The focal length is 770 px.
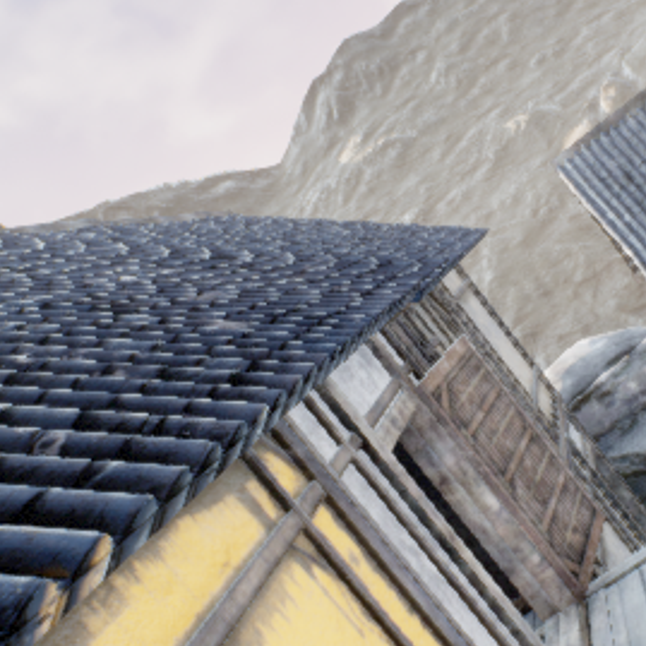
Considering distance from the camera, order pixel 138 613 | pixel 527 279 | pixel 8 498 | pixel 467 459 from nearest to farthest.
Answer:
1. pixel 8 498
2. pixel 138 613
3. pixel 467 459
4. pixel 527 279

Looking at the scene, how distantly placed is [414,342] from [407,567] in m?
3.20

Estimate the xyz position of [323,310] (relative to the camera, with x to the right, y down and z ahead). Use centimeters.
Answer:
(3, -7, 439)

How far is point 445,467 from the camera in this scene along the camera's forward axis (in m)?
6.01

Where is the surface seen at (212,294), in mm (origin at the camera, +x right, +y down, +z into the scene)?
(-622, -179, 4950)

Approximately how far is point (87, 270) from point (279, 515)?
309 centimetres

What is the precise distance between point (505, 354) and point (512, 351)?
2.22 ft

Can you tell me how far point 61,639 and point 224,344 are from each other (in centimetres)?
147

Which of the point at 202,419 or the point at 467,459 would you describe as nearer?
the point at 202,419

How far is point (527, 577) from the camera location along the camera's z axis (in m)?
5.99

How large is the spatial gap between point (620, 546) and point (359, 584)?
635 cm

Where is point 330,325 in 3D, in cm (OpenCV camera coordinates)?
(7, 1, 399)

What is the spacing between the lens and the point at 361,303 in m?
4.70

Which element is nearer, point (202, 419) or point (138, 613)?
point (202, 419)

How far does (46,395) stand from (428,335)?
5.43 meters

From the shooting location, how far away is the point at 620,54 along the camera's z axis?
6711 cm

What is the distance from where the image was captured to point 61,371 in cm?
312

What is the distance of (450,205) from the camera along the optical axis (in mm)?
67616

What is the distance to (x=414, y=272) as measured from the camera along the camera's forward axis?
6.28m

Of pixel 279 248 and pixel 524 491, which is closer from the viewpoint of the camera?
pixel 524 491

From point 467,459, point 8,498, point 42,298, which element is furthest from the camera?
point 467,459

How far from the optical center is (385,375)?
5.92m

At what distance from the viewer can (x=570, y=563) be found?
6.02 m
